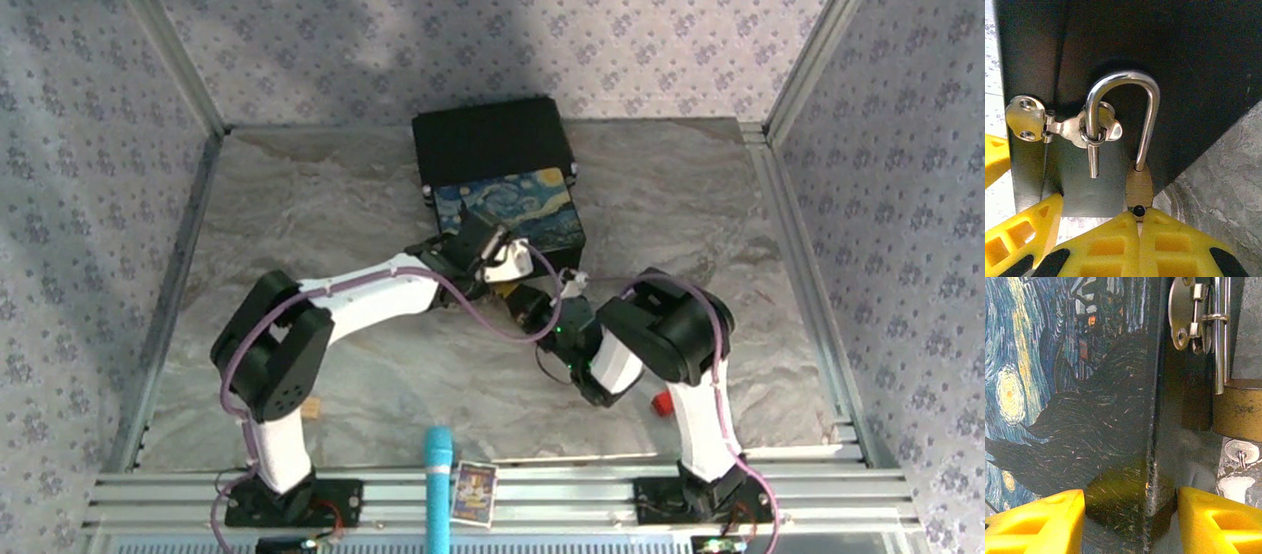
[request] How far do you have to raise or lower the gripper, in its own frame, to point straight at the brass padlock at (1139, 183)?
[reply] Should be 1.0 cm up.
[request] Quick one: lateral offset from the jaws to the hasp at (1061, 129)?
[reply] From here, 2.9 cm left.
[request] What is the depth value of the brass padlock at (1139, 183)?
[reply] Depth: 10.1 cm.
